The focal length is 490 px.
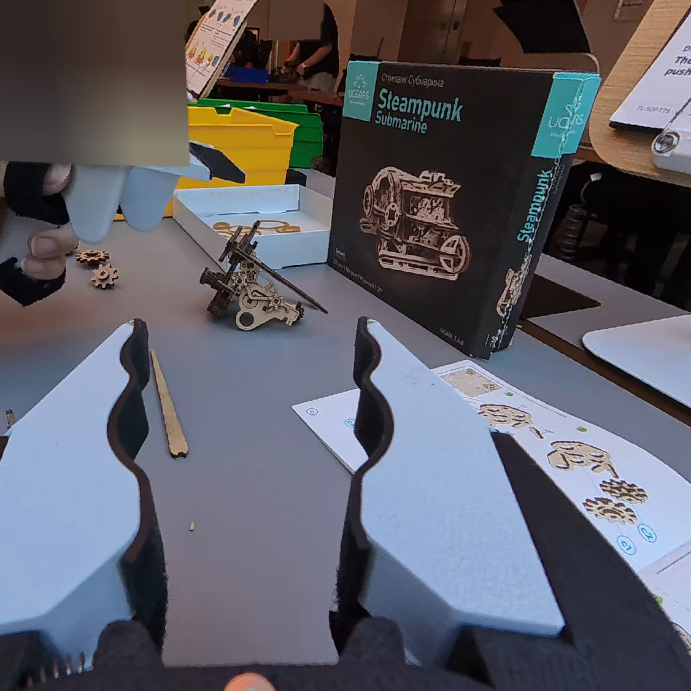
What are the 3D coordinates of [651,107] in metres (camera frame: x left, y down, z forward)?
(-0.178, -0.142, 0.341)

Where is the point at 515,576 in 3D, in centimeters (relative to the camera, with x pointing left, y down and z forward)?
(-2.2, 3.1, 7.1)

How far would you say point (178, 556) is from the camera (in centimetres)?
18.5

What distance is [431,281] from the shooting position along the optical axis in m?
0.380

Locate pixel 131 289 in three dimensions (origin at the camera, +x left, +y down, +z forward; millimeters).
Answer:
(180, -47, 388)

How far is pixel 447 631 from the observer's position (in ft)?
0.212

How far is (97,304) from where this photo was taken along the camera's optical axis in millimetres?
357

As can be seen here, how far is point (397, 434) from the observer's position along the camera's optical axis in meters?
0.093

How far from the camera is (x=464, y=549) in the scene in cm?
7.3

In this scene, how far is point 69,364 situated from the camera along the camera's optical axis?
0.283 metres

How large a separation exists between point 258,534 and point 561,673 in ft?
0.525

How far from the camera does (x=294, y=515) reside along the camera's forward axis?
0.214m

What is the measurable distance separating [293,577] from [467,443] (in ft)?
0.413

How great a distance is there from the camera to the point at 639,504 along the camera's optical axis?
0.249 m
